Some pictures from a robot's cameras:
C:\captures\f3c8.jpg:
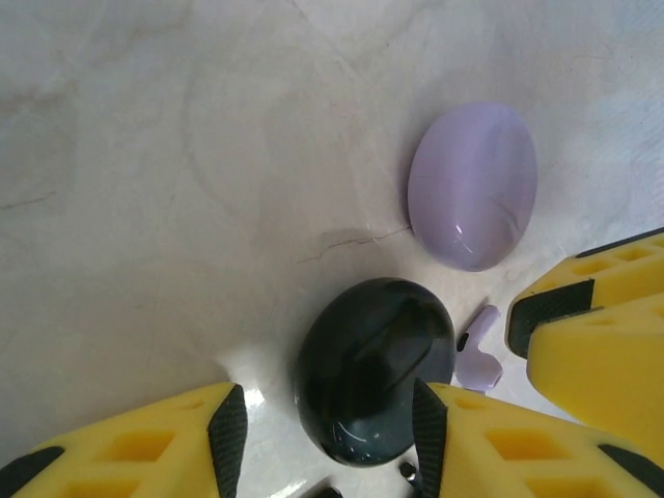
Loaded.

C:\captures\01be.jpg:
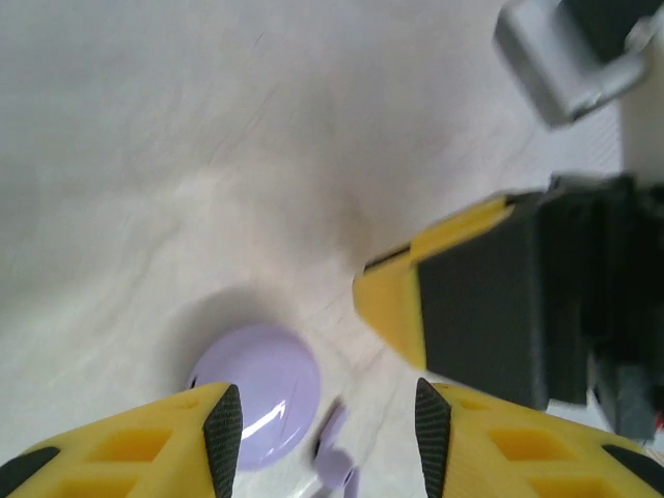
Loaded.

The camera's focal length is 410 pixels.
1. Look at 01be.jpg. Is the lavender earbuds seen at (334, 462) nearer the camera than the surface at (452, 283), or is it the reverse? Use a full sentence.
Comparing the lavender earbuds seen at (334, 462) and the surface at (452, 283), the smaller distance from the camera belongs to the surface at (452, 283).
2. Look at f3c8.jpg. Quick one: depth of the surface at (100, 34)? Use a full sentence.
The distance from the camera to the surface at (100, 34) is 6.5 cm.
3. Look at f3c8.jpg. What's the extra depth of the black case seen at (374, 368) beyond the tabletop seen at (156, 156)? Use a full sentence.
Along the depth axis, the black case seen at (374, 368) lies beyond the tabletop seen at (156, 156) by 2.0 cm.
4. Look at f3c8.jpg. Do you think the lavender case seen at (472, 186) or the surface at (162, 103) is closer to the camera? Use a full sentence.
Between the lavender case seen at (472, 186) and the surface at (162, 103), the one more in the foreground is the surface at (162, 103).
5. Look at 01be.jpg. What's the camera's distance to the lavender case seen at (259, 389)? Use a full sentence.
From where the picture was taken, the lavender case seen at (259, 389) is about 13.0 cm away.
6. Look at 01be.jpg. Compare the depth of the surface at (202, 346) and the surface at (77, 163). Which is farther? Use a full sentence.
Of the two, the surface at (202, 346) and the surface at (77, 163), the farther is the surface at (202, 346).
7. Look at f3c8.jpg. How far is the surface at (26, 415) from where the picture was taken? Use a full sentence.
The picture puts the surface at (26, 415) at a depth of 6.8 cm.
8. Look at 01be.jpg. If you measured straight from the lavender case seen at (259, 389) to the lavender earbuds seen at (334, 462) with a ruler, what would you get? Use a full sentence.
In the real scene, the lavender case seen at (259, 389) and the lavender earbuds seen at (334, 462) are separated by 6.6 cm, point to point.
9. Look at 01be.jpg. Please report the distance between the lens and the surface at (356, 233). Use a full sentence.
Along the camera's viewing axis, the surface at (356, 233) is 18.2 cm out.
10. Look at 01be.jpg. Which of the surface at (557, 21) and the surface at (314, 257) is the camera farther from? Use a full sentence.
Of the surface at (557, 21) and the surface at (314, 257), the one with the larger depth is the surface at (314, 257).
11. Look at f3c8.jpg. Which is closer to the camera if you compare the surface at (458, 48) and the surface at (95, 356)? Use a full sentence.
Between the surface at (95, 356) and the surface at (458, 48), the nearer to the camera turns out to be the surface at (95, 356).
